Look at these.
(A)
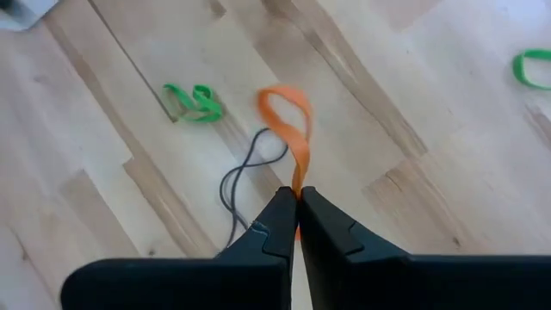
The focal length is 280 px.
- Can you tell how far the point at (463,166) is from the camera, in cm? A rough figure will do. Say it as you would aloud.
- Twenty centimetres
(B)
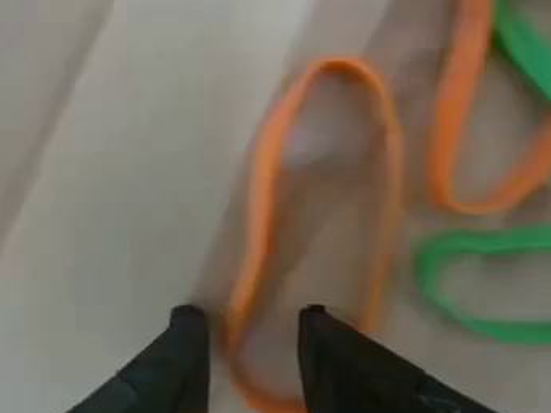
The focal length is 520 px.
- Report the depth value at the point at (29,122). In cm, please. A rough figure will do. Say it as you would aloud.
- Nine centimetres
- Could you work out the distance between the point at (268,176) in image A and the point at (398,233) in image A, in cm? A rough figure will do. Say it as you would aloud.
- Ten centimetres
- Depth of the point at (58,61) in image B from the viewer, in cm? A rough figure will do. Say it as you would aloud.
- Nine centimetres
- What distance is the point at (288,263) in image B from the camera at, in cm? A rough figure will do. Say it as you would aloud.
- Ten centimetres
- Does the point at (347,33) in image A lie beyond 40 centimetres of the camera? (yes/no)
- No
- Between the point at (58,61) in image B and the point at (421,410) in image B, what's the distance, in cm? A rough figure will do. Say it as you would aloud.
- Eight centimetres
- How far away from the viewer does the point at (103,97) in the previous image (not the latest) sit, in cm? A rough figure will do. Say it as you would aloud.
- Twenty-three centimetres
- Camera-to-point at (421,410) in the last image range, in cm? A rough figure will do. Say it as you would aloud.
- Seven centimetres
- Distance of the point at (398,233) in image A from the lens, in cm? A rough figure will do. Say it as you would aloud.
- Twenty centimetres
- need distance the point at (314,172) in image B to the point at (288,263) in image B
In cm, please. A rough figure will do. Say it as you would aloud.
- Two centimetres
